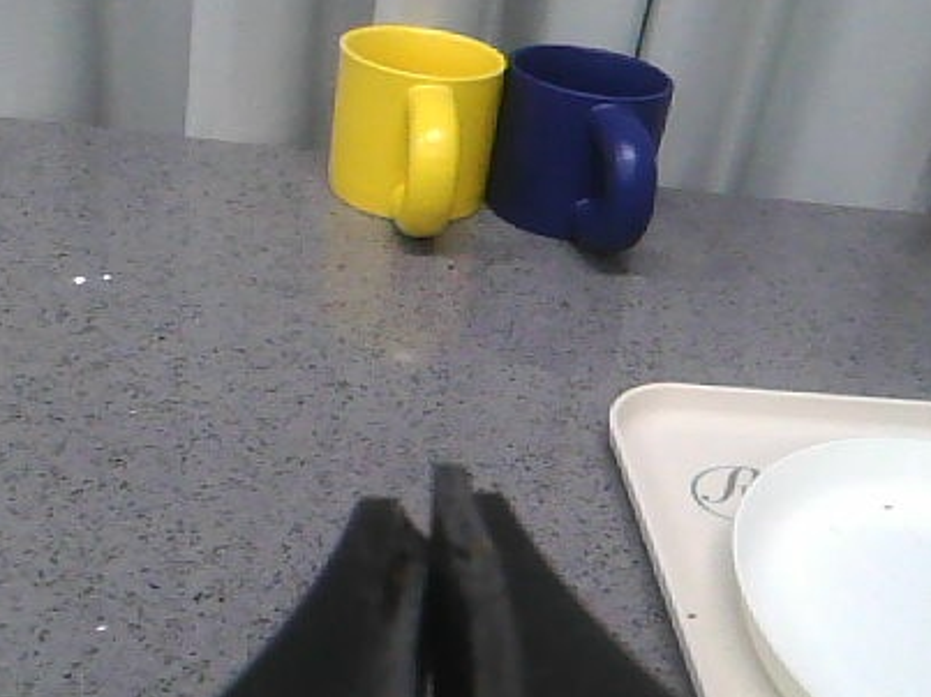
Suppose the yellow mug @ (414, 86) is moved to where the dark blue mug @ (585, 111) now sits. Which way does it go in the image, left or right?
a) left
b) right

b)

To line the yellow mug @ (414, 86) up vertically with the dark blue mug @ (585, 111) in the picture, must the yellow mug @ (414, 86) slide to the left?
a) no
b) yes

a)

